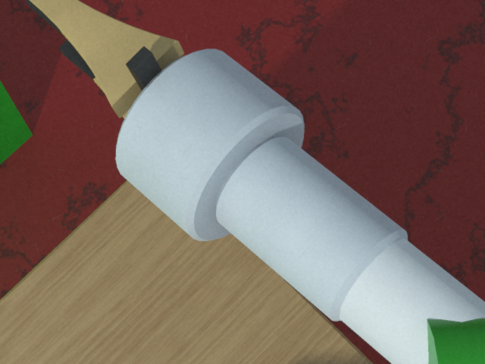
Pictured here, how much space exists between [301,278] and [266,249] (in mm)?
21

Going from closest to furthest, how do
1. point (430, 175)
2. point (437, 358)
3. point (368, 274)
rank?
point (437, 358), point (368, 274), point (430, 175)

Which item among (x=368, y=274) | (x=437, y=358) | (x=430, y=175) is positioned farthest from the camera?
(x=430, y=175)

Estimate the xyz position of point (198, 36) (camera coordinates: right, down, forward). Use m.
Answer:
(-0.064, -0.210, 1.527)

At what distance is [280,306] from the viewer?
0.684 metres

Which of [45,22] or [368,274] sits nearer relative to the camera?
[368,274]

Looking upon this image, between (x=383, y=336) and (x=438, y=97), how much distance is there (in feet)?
3.652

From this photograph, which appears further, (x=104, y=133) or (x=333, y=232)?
(x=104, y=133)

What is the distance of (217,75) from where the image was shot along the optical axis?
0.476 m

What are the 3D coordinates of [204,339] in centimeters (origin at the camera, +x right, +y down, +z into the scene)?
(-2.5, 10.1, 67.8)

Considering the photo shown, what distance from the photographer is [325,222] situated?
1.465 ft

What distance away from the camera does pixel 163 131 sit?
1.533 feet

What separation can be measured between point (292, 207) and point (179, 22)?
1.112 m

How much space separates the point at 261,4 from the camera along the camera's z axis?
5.057 feet

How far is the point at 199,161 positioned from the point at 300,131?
63 mm

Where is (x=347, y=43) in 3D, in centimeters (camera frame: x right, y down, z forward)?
(15.2, -20.0, 152.8)

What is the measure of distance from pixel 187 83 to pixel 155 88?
0.048 ft

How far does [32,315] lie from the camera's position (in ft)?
2.231

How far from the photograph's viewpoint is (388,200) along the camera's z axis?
147.1 centimetres

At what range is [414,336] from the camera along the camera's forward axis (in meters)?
0.426

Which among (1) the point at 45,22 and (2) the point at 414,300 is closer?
(2) the point at 414,300

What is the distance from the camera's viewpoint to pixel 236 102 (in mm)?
466
